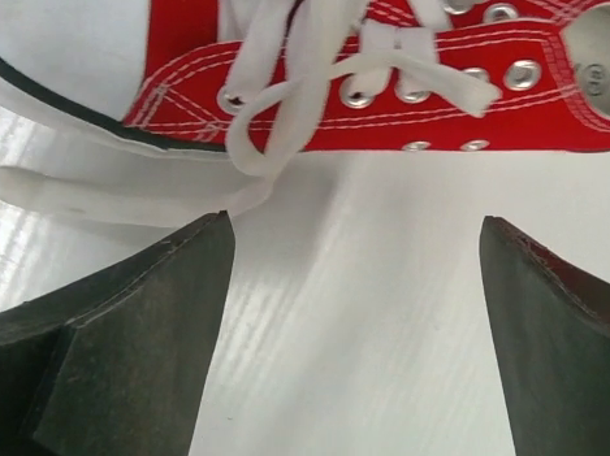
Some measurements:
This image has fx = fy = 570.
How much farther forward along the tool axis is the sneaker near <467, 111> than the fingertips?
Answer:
3.2 cm
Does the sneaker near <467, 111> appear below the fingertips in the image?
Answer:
no
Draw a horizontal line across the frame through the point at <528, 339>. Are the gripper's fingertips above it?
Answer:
yes
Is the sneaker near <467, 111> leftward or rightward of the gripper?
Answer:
right
